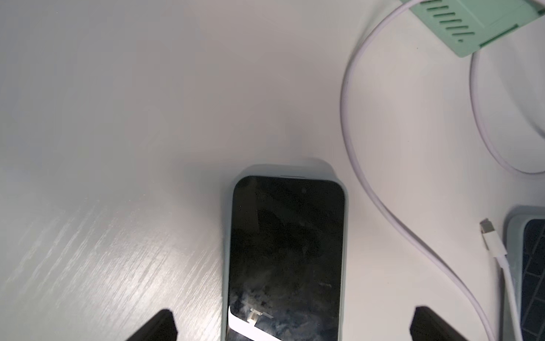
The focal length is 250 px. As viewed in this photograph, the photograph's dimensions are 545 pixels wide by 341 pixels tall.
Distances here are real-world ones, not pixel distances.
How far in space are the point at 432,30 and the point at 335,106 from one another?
95 millimetres

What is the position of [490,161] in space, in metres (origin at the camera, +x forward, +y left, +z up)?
(0.181, -0.173, 0.006)

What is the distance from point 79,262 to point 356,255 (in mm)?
161

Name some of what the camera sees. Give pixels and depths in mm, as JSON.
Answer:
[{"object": "slick-looking phone", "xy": [287, 241], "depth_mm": 150}]

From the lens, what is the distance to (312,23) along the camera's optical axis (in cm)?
16.1

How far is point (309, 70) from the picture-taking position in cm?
16.0

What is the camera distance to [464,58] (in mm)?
178

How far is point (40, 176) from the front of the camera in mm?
139

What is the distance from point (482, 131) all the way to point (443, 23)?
0.082 meters

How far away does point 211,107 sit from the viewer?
0.151 meters

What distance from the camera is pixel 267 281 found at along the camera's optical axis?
0.147 meters

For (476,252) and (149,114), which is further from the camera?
(476,252)

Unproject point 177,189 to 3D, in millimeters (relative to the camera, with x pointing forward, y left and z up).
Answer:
(148, 54, -10)

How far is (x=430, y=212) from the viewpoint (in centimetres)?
17.3

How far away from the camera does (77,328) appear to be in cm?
14.1

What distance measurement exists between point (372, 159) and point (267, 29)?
105 mm

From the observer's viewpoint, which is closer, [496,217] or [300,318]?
[300,318]
